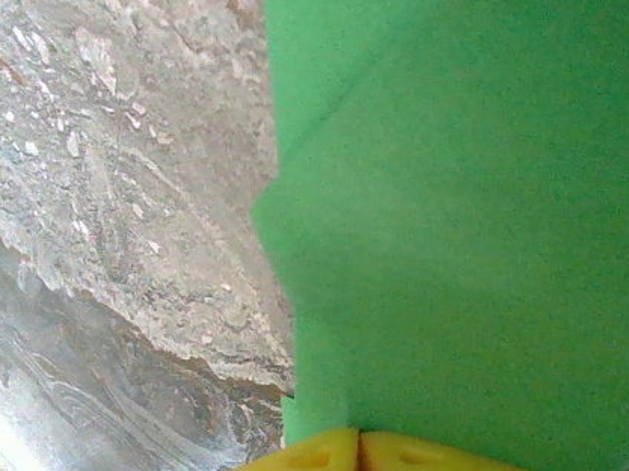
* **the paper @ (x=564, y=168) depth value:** 58 mm
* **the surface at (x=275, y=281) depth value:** 91 mm
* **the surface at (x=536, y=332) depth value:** 67 mm
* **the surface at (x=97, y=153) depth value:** 107 mm
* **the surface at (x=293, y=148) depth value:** 77 mm
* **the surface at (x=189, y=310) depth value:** 109 mm
